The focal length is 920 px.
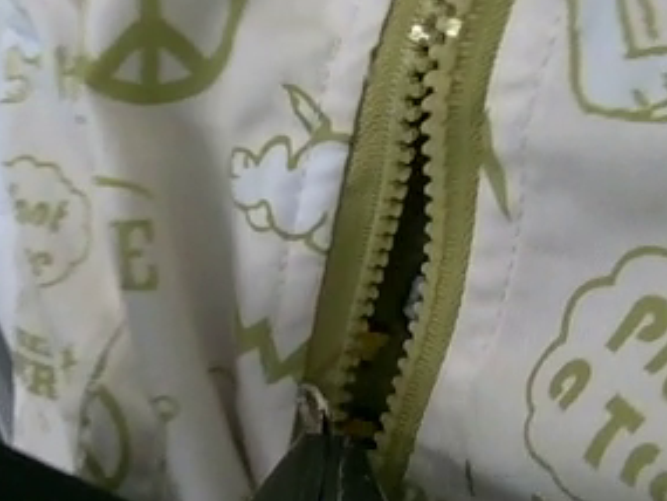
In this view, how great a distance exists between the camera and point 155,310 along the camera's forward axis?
168 mm

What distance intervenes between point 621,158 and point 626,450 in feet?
0.112

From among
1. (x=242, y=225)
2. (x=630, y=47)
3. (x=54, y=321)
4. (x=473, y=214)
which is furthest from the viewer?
(x=54, y=321)

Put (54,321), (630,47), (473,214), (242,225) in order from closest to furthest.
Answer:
(630,47) → (473,214) → (242,225) → (54,321)

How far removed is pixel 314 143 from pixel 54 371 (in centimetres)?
11.5

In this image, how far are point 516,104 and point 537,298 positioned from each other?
25mm

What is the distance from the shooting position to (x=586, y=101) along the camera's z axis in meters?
0.108

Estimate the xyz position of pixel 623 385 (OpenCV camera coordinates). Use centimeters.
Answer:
(3.4, 1.6, 10.7)

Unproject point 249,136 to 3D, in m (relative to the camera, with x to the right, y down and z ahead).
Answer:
(-0.014, -0.019, 0.156)

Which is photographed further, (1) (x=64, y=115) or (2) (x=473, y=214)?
(1) (x=64, y=115)

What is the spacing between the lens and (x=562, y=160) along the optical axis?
111mm

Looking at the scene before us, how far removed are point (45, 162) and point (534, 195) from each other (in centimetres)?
15.3

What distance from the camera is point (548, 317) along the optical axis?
0.384ft

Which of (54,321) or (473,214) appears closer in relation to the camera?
(473,214)

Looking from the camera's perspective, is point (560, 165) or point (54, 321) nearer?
point (560, 165)

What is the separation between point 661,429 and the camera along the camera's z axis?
0.337 ft

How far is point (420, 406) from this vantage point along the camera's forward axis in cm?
13.8

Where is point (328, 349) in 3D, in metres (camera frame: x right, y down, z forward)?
(-0.001, 0.016, 0.149)

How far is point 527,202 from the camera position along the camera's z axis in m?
0.117

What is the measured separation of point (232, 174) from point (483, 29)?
5.6 cm

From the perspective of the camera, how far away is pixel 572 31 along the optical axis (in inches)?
4.32

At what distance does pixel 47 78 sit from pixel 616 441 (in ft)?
0.576

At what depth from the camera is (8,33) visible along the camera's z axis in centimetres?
25.1
